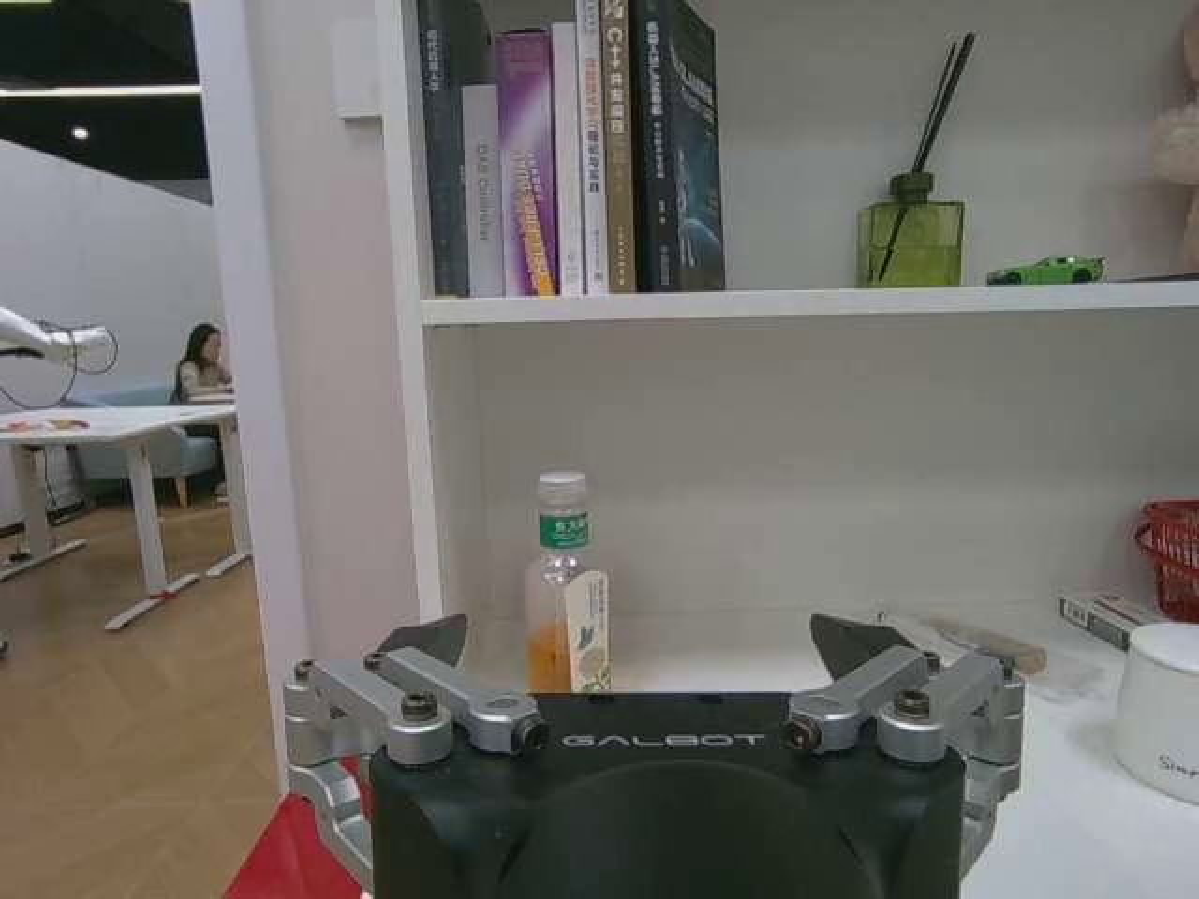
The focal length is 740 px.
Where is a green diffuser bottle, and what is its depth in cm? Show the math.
Location: (909, 235)
Opposite edges: (858, 228), (962, 228)
Apparent span = 962 - 858 = 104 px
True span: about 9.8 cm
Distance = focal length * true span / apparent span = 740 * 9.8 / 104 = 69.7 cm
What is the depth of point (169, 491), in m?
4.78
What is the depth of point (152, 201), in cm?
479.2
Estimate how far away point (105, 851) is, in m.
1.57
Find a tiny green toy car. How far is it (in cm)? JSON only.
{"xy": [1059, 270], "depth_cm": 56.0}
